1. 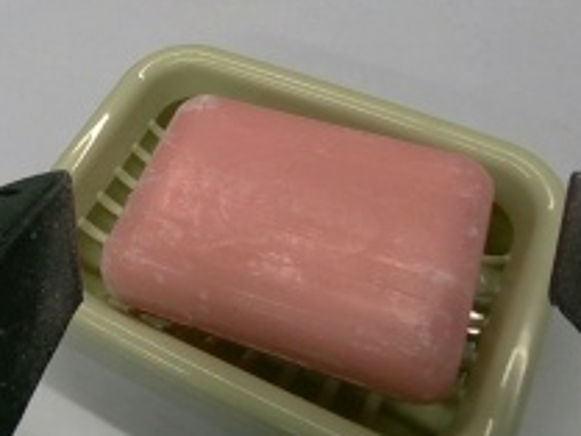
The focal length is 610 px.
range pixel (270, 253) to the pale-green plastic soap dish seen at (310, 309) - 0.014 m
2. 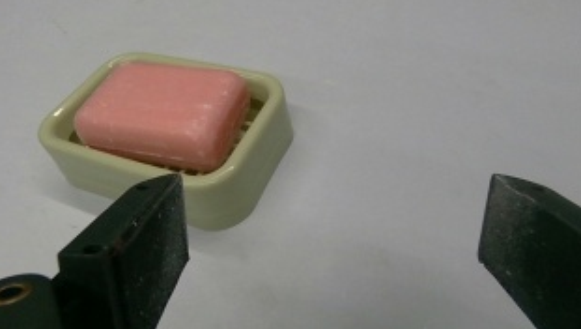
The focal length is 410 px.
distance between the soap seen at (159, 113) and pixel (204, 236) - 0.063 m
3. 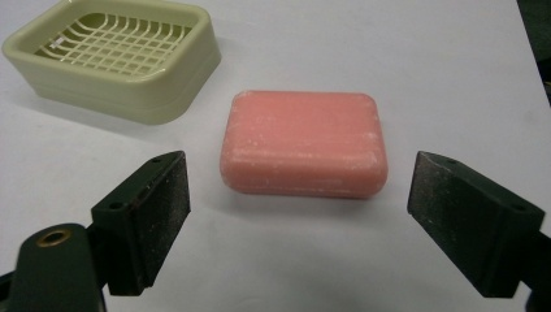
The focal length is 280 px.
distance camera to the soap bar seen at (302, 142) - 0.128 m
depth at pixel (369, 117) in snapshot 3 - 0.136 m
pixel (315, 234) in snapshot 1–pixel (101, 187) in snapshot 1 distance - 0.067 m
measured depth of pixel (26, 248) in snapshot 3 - 0.057 m
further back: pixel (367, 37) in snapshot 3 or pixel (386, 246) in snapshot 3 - Pixel (367, 37) in snapshot 3
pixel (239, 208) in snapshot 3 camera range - 0.144 m
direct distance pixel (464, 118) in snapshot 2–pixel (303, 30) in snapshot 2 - 0.140 m
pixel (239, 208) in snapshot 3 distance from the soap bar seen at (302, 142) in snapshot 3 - 0.047 m
